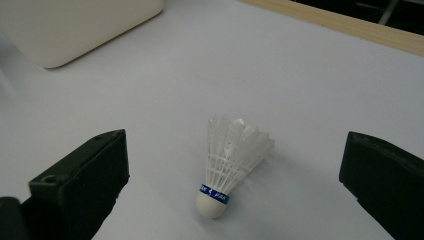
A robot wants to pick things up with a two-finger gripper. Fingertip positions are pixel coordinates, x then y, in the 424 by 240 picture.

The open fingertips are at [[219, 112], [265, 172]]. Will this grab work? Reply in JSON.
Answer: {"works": false, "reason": "slips"}

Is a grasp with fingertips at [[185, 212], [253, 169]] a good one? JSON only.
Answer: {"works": false, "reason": "finger_hits_object"}

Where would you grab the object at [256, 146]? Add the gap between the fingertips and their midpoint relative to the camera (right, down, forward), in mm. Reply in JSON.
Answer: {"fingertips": [[203, 126], [246, 200]], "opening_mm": 87, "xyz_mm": [10, 36, 204]}

